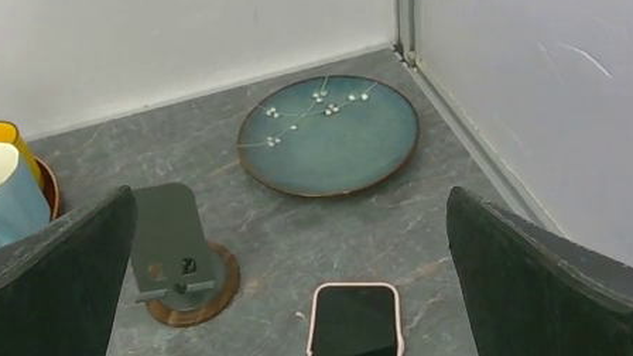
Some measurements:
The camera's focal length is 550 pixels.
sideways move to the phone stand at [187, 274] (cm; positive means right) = -9.2
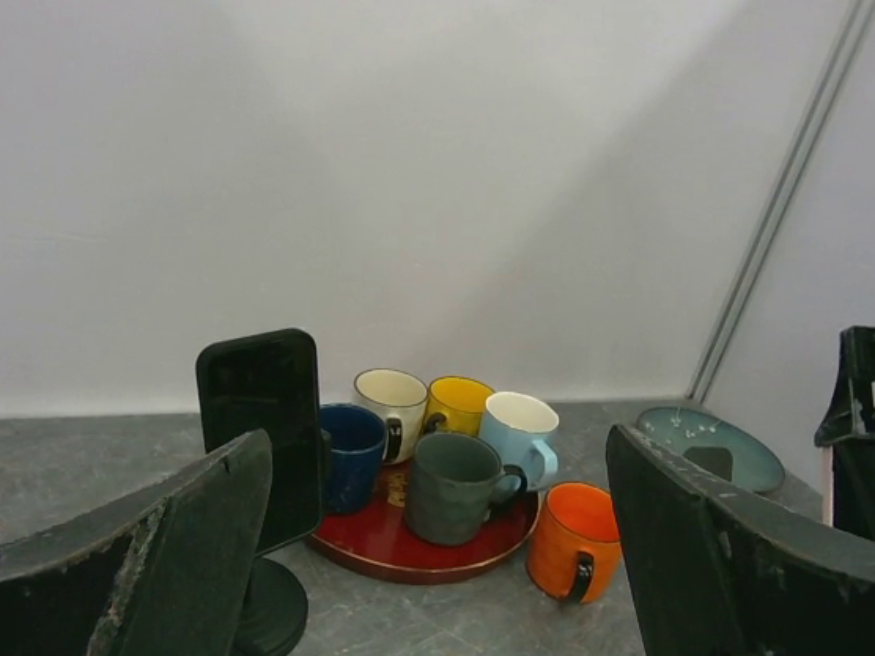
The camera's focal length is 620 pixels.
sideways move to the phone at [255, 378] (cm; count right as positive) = -11.2
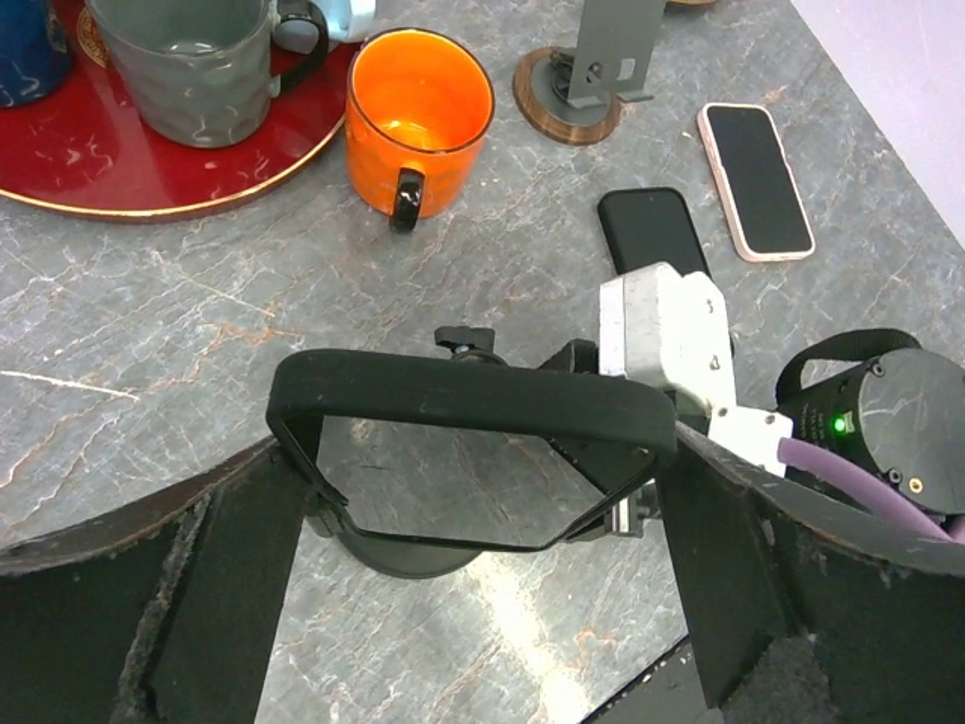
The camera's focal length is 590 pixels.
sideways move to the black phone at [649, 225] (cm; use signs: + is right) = 12.5
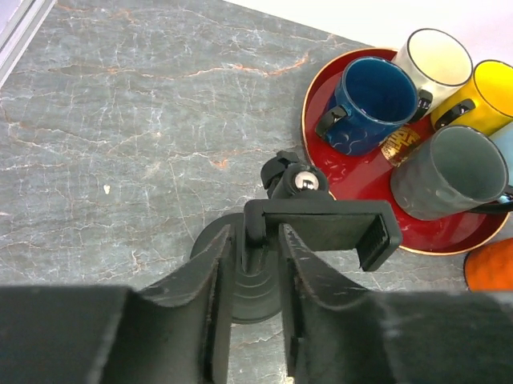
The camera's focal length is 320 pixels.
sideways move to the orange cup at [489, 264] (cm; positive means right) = 25.3
